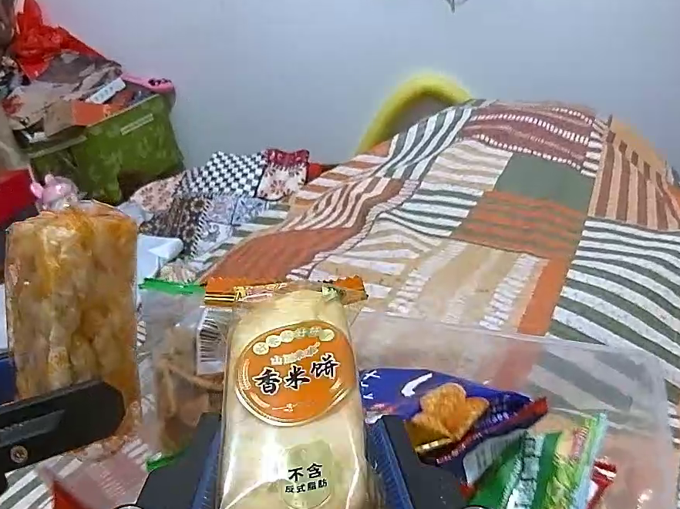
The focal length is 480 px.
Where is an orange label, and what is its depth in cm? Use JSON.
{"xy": [294, 371], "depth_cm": 11.4}
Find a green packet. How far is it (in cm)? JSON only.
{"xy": [539, 478], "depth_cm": 16.1}
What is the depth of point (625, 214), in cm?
40.8
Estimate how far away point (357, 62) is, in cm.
140.2
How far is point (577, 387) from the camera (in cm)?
26.9
